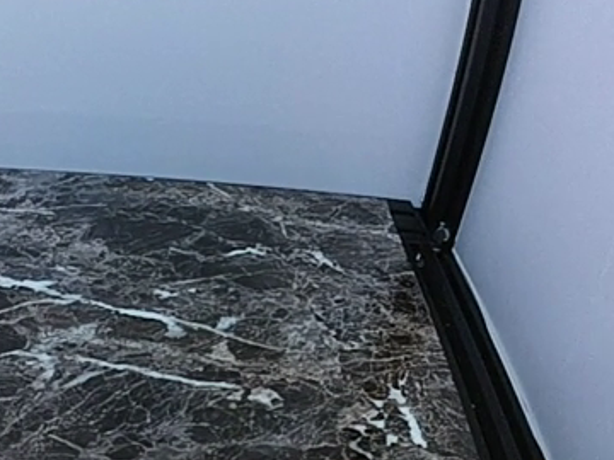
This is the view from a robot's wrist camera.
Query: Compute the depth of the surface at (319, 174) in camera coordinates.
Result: About 49.8 cm
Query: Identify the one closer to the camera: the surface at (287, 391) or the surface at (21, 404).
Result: The surface at (21, 404)
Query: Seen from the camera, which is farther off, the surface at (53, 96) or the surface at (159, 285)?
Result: The surface at (53, 96)
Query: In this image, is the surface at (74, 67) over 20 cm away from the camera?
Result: Yes
